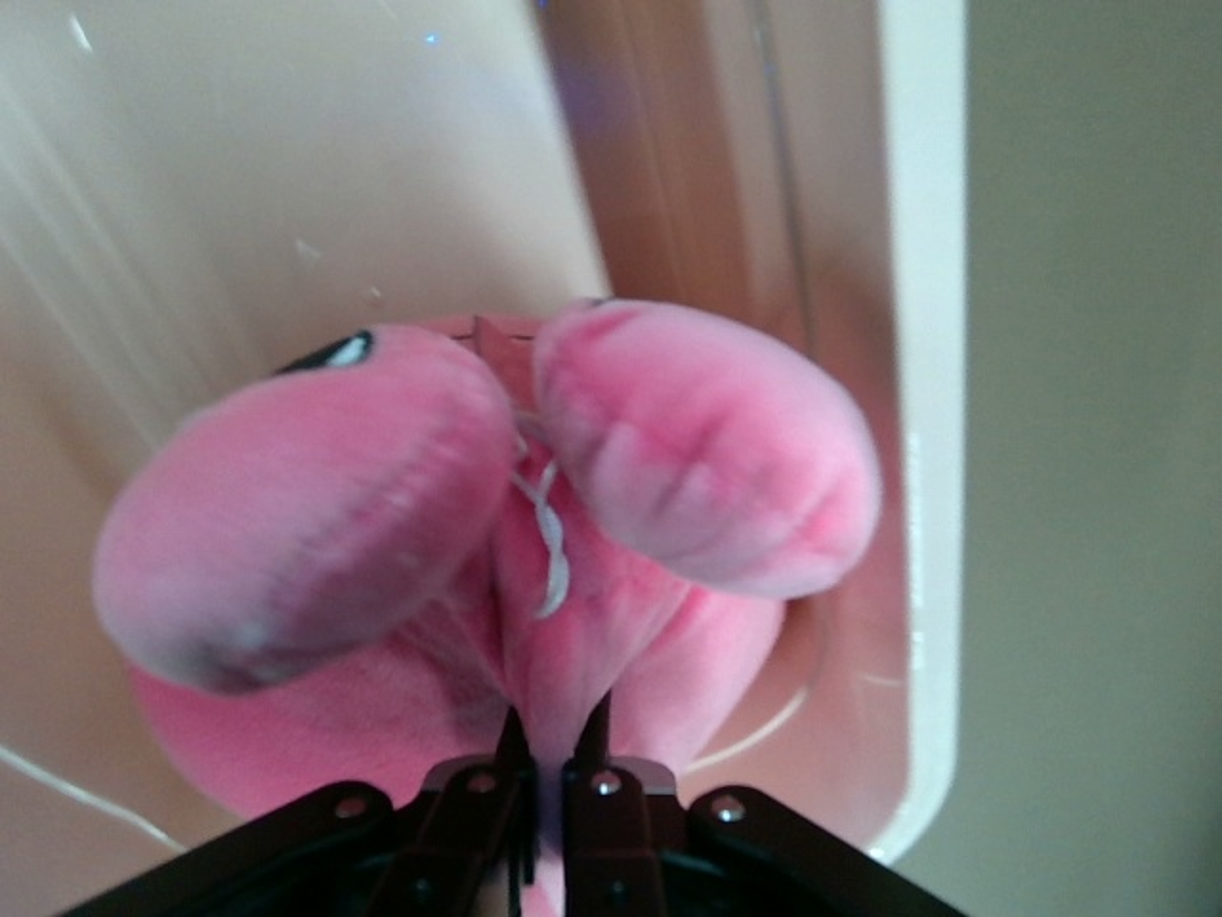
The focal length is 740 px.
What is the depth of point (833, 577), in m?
0.14
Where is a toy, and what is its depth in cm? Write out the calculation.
Pixel: (422, 533)
Edge pixels: (96, 597), (877, 508)
Size in the image = sqrt((877 - 96)^2 + (597 - 508)^2) = 786 px
True size: about 14.0 cm
Distance from the camera = focal length * true size / size in the image = 740 * 14.0 / 786 = 13.2 cm
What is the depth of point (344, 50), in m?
0.20
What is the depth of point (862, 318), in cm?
14.3
